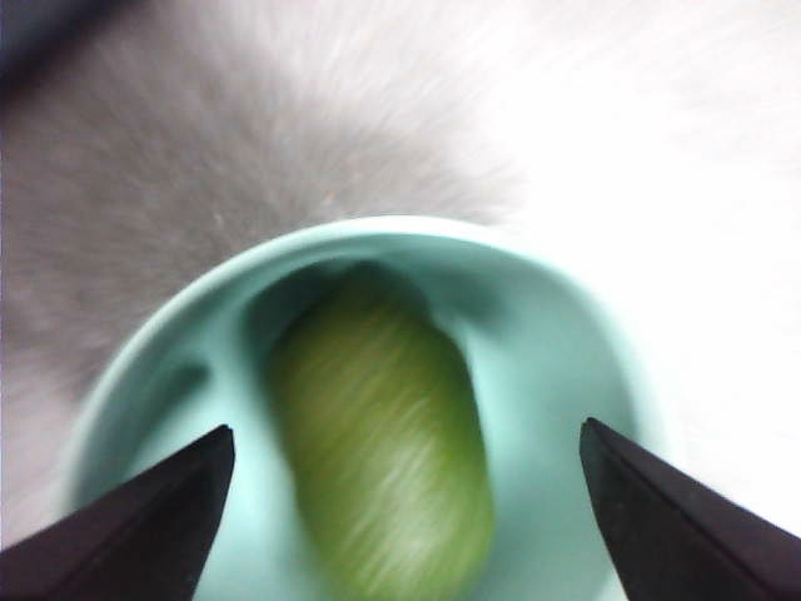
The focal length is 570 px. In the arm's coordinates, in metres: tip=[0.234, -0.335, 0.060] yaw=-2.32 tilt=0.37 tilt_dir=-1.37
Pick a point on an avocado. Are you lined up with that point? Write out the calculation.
Avocado: pixel (382, 443)
Going straight down, the gripper lands at: (414, 437)
Offset right in the picture ≈ -0.007 m
Offset up in the picture ≈ -0.001 m
Picture right, in the arm's axes = (cos(yaw), sin(yaw)) = (cos(-2.32), sin(-2.32)) = (-0.681, -0.732)
Picture up, in the arm's axes = (-sin(yaw), cos(yaw)) = (0.732, -0.681)
Move = offset right × picture right + offset up × picture up = -0.007 × (-0.681, -0.732) + (-0.001) × (0.732, -0.681) = (0.004, 0.006) m
Target = tip + move = (0.234, -0.335) + (0.004, 0.006) = (0.238, -0.329) m
Length of the move = √(0.004² + 0.006²) = 0.007 m
Lined up (within 0.02 m)? 0.007 < 0.02, so yes
